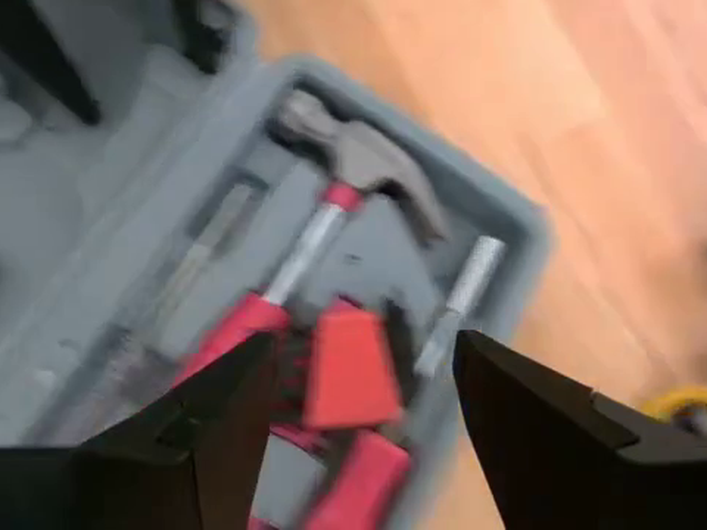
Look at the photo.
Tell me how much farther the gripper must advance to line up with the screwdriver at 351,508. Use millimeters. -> 20 mm
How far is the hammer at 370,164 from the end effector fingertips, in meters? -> 0.083 m
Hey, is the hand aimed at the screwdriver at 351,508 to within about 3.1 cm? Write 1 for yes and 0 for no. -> 0
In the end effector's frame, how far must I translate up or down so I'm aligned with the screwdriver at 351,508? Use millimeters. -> down 71 mm
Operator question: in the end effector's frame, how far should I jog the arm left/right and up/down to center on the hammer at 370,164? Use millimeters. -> right 8 mm / up 30 mm
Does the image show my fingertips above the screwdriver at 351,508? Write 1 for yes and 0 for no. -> 1
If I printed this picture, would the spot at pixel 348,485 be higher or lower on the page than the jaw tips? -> lower
